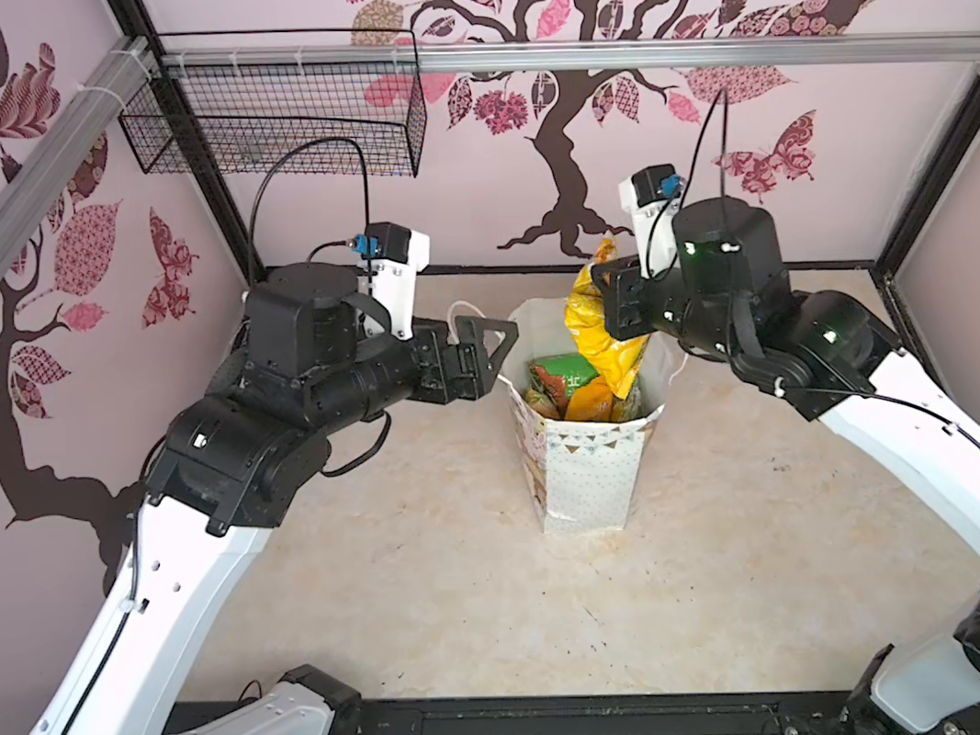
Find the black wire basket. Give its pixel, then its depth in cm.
(347, 107), 109.3 cm
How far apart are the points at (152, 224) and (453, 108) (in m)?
0.473
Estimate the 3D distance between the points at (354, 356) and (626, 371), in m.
0.287
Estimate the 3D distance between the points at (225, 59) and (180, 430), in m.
0.706
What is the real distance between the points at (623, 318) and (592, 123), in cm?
57.9
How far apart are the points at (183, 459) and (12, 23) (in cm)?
58.6
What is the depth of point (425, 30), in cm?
93.3
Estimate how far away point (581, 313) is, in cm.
62.3
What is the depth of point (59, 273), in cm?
78.1
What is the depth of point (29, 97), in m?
0.732
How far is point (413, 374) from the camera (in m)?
0.533
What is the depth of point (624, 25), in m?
0.938
